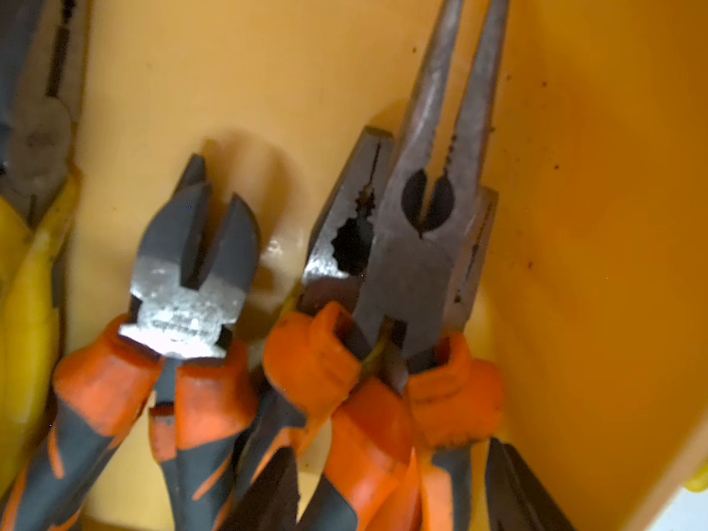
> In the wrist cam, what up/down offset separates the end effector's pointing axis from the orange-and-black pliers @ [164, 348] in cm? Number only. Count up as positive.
2.1
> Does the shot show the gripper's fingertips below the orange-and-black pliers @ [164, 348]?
yes
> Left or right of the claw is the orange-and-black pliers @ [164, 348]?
left
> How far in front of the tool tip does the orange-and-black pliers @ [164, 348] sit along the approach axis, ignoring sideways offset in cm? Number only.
1.5
